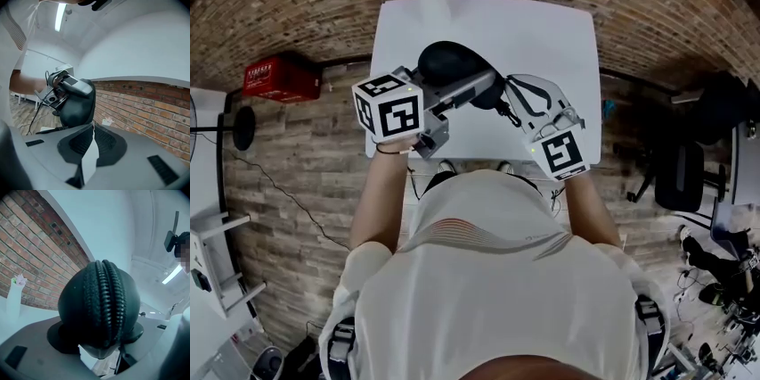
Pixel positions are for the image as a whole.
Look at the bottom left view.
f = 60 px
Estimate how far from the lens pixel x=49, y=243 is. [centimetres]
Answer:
28.6 cm
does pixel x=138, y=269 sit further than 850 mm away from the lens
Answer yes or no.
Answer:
Yes
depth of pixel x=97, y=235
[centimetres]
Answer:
39.6 cm
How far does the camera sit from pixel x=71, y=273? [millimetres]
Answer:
550 mm
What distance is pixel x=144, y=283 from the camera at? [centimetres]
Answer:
223.5 cm
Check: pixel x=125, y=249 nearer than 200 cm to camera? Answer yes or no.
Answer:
Yes
